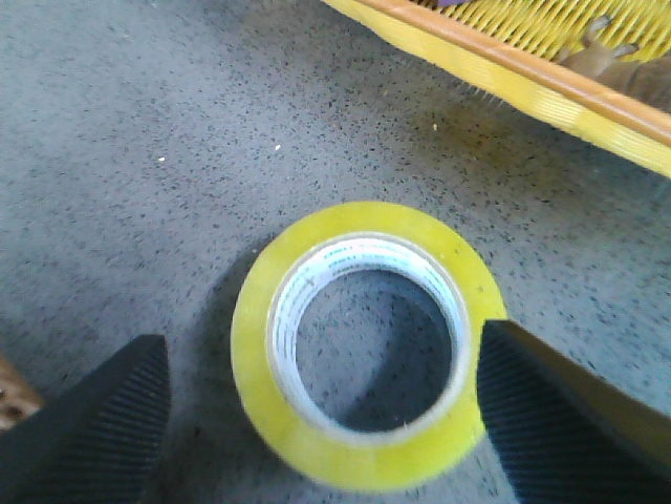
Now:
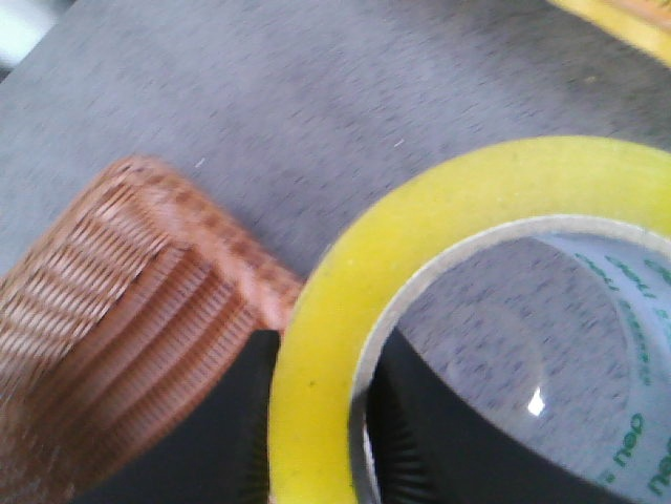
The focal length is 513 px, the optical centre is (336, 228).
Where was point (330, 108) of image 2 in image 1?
[135, 179]
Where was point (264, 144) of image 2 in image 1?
[52, 228]
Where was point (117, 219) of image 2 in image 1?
out of view
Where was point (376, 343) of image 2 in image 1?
moved
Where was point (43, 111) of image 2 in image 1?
out of view
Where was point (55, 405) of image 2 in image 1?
out of view
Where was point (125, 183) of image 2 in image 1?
out of view
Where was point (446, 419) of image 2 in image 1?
on the gripper
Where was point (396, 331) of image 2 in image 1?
on the gripper
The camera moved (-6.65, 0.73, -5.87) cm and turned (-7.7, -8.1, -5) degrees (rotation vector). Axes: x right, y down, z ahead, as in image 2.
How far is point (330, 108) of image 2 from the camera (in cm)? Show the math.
In image 1: (135, 179)
Lens distortion: small
Corrected for the turn = (135, 179) rotated by (7.7, 8.1, 5) degrees = (219, 98)
Parallax in x = 219 - 330 = -111 px
Pixels from centre = 219 - 336 = -117 px
Depth = (focal length * move right - pixels from centre * move ahead) / parallax = (513 * (-6.65) - (-117) * (-5.87)) / (-111) = (-3411.45 - 686.79) / (-111) = -4098.24 / (-111) = 36.9 cm
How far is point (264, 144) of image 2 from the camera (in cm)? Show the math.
In image 1: (52, 228)
Lens distortion: small
Corrected for the turn = (52, 228) rotated by (7.7, 8.1, 5) degrees = (142, 140)
Parallax in x = 142 - 264 = -122 px
Pixels from centre = 142 - 336 = -194 px
Depth = (focal length * move right - pixels from centre * move ahead) / parallax = (513 * (-6.65) - (-194) * (-5.87)) / (-122) = (-3411.45 - 1138.78) / (-122) = -4550.23 / (-122) = 37.3 cm
